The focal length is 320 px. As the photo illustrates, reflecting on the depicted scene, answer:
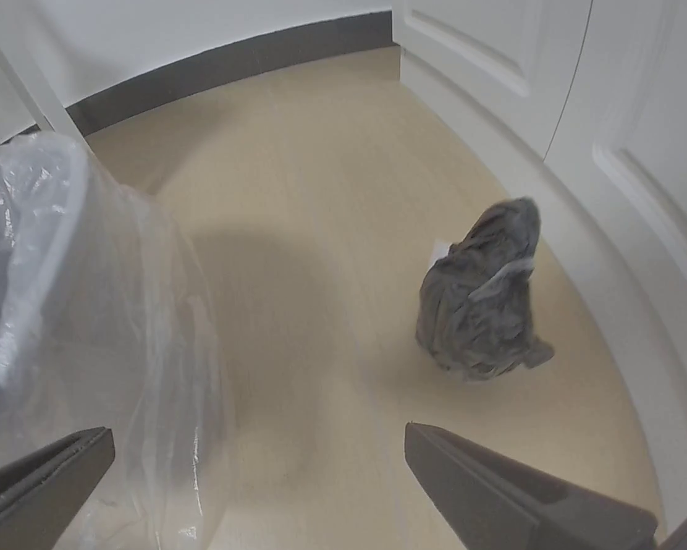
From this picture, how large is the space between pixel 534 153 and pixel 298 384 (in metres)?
0.359

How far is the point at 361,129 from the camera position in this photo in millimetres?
522

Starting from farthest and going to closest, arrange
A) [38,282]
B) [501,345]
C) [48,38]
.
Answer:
[48,38] > [501,345] > [38,282]

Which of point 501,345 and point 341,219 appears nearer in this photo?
point 501,345

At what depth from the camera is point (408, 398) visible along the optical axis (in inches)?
11.36

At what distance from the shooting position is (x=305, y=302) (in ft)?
1.123

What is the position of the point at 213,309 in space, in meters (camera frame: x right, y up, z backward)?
(-0.143, -0.039, -0.337)

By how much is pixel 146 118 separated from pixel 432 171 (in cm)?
64.7

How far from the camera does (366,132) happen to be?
51.7 cm

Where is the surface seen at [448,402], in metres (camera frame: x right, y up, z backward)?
(0.099, -0.114, -0.286)

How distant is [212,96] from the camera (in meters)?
0.642

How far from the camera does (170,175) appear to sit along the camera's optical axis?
0.478 meters

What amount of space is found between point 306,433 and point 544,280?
0.306m

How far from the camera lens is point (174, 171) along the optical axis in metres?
0.485

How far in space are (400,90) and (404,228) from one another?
37.0 centimetres

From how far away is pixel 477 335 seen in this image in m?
0.161

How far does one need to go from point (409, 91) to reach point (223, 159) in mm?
388

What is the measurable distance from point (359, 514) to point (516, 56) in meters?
0.469

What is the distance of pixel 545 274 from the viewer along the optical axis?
36.1cm

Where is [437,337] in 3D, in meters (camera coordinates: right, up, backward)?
(0.060, -0.039, -0.207)

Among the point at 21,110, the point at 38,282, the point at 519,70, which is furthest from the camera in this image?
the point at 21,110

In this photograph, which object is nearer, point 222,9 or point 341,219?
point 341,219

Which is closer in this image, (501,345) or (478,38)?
(501,345)
